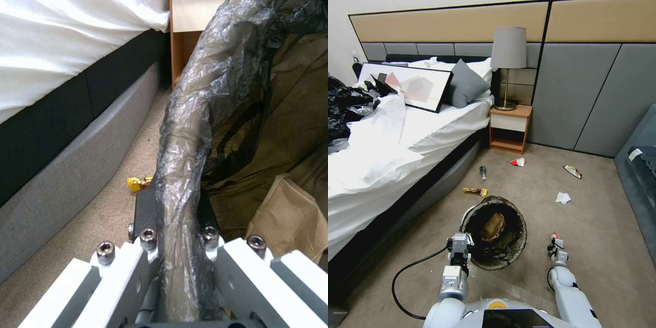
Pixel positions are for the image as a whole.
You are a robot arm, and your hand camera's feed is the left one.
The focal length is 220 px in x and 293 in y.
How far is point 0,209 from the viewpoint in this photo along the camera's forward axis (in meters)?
0.464

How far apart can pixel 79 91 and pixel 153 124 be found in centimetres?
47.6

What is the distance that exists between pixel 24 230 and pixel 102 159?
28.3cm

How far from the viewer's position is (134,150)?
923mm

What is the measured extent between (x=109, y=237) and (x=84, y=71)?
36.3cm

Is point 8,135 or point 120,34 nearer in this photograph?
point 8,135

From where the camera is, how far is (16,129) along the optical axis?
0.445 metres

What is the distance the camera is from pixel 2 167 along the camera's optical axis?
0.432m

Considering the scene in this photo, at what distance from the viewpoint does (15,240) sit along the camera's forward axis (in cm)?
52.6

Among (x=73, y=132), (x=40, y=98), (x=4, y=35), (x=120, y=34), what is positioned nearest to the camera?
(x=4, y=35)

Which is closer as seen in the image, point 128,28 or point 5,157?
point 5,157

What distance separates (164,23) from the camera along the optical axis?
3.400 ft

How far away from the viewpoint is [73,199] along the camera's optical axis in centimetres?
66.7

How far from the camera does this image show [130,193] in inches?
30.02

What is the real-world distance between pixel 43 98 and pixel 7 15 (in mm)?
140

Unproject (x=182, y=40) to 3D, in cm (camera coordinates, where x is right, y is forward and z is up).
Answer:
(9.9, 122.6, 50.8)

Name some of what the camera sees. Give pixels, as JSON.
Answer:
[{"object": "bin", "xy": [293, 219]}]

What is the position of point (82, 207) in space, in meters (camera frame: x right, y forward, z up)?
(-0.269, 0.711, -0.106)
